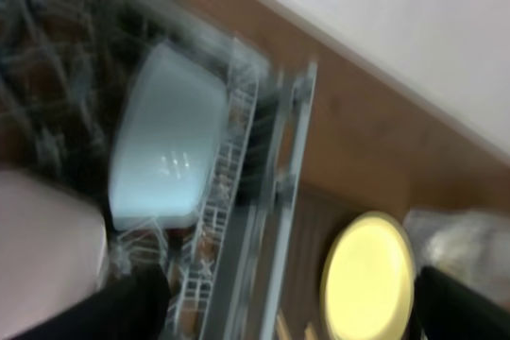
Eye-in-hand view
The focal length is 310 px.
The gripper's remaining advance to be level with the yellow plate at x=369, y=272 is 0.26 m.
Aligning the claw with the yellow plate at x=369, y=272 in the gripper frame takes 0.11 m right and 0.25 m down.
